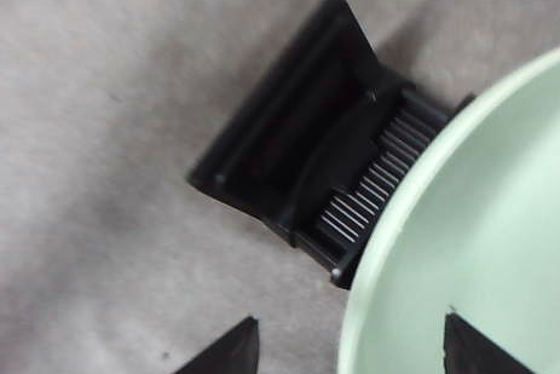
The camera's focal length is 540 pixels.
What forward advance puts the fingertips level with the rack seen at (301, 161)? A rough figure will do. 18 centimeters
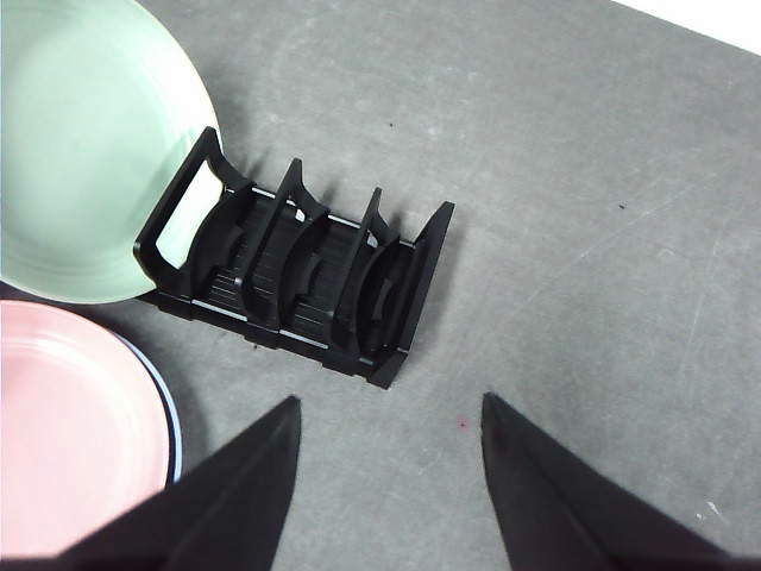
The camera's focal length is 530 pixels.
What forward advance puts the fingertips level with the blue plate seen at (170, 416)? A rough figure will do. 18 centimeters
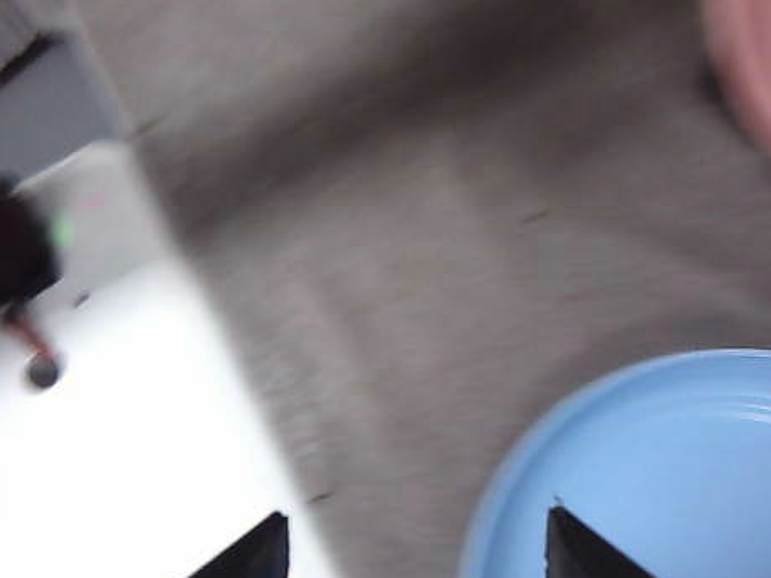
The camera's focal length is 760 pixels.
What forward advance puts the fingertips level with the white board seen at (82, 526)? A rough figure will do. 18 centimeters
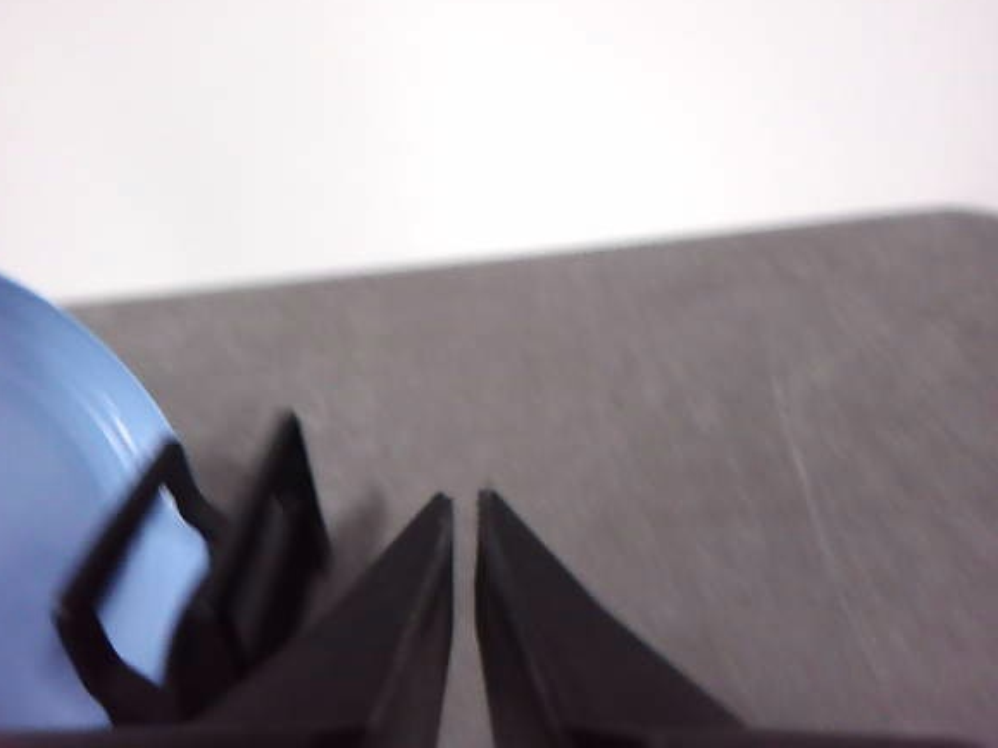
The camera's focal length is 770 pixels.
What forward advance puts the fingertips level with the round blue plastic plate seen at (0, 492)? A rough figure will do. 16 centimeters
